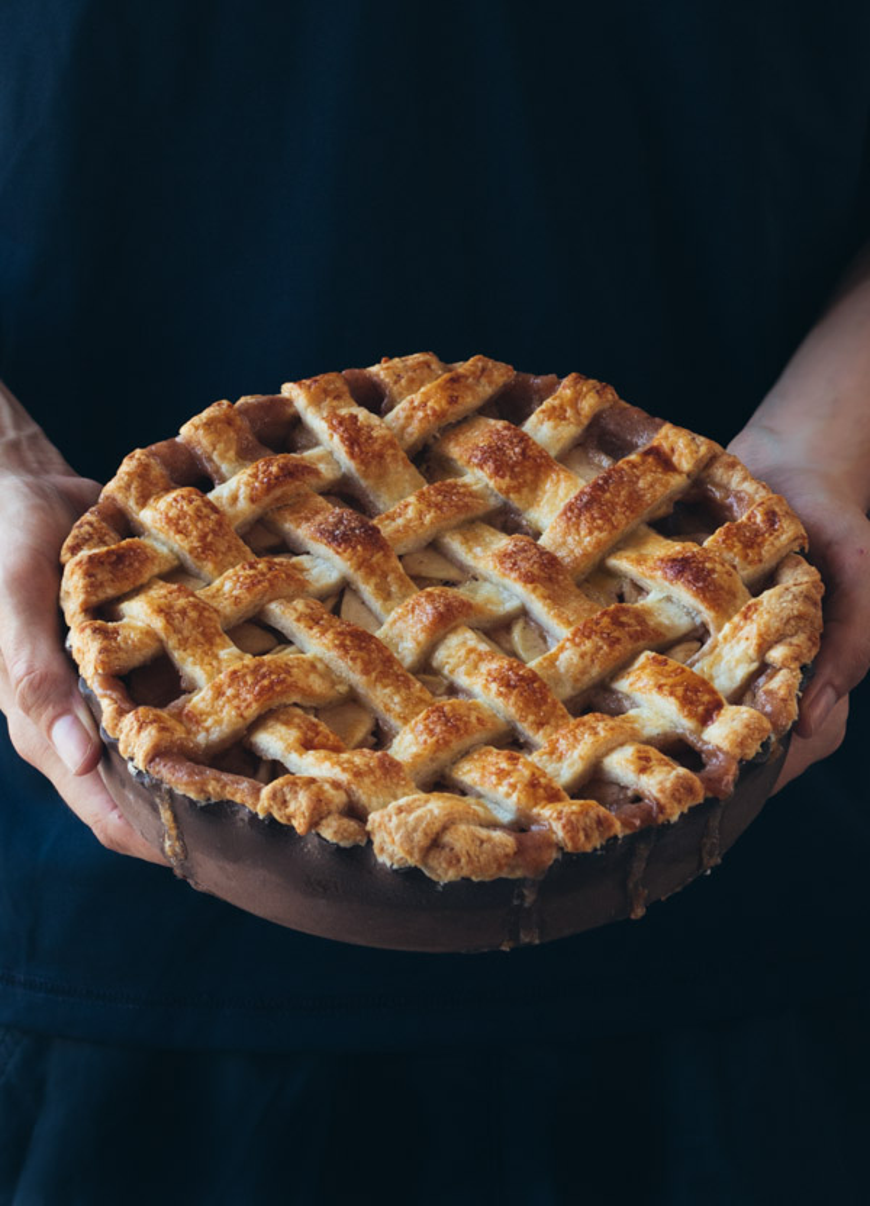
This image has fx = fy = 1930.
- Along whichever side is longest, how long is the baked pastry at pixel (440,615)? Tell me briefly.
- Maybe 25.0 cm.
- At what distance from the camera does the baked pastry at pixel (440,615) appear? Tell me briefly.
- It's about 63.3 cm away.
